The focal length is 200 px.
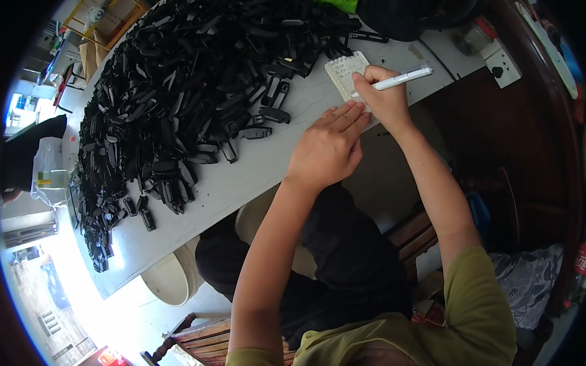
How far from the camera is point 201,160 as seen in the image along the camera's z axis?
11.50 inches

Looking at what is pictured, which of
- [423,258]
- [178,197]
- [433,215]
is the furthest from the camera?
[423,258]

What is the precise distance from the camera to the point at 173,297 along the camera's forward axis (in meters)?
0.643

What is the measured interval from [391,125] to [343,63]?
0.424ft

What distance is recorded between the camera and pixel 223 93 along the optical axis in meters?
0.268

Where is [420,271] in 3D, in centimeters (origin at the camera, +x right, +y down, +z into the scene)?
(42.5, 29.4, 50.7)

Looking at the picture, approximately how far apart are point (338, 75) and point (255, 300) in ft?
1.127

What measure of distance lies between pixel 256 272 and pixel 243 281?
24 millimetres

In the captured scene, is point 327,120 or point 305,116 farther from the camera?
point 305,116

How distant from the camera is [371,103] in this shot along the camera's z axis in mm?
234

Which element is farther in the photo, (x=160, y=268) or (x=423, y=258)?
(x=160, y=268)

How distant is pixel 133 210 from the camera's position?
12.72 inches

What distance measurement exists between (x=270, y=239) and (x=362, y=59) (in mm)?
311

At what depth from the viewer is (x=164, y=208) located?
0.320 metres

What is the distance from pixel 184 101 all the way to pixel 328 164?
240 millimetres

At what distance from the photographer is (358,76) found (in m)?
0.231

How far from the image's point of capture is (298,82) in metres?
0.290

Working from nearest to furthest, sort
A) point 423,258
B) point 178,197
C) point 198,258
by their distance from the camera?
point 178,197, point 198,258, point 423,258

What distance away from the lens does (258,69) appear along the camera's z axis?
28.6 centimetres

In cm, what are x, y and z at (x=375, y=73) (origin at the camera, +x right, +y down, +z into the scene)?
(10.8, -14.8, 21.7)

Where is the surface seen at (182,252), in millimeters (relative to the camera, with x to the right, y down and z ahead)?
(-389, 238, 577)

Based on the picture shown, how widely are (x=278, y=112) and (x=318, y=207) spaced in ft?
0.556
